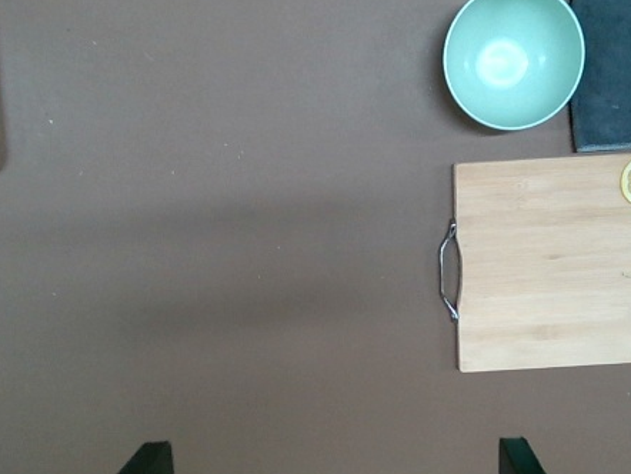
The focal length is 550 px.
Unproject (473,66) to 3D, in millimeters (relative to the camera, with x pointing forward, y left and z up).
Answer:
(546, -159, 172)

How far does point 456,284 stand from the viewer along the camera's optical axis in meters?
0.598

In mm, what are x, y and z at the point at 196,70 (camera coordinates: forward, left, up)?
(583, 120, 170)

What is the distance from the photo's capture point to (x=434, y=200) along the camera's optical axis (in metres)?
0.586

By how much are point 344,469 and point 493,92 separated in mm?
462

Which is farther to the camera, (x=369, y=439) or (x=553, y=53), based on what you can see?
(x=369, y=439)

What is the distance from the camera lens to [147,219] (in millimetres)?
618

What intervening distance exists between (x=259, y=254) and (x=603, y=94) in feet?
1.318

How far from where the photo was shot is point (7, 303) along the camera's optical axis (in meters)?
0.651

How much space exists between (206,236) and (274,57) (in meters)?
0.202

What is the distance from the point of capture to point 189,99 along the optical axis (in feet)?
1.934

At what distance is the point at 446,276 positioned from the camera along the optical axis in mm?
598

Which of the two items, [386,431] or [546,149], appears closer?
[546,149]

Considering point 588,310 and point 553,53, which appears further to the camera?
point 588,310

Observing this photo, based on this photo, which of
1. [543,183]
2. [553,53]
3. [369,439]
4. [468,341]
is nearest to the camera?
[553,53]

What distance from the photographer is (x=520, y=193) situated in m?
0.567

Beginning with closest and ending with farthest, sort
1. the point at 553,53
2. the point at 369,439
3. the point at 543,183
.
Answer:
the point at 553,53 → the point at 543,183 → the point at 369,439

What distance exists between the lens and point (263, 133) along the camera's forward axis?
589 millimetres

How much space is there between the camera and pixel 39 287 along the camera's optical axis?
25.39 inches

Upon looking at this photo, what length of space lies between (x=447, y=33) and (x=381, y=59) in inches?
3.13

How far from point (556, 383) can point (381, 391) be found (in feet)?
0.663

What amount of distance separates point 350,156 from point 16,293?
1.320 feet

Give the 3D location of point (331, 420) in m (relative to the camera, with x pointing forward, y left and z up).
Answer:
(0.644, -0.020, -0.215)
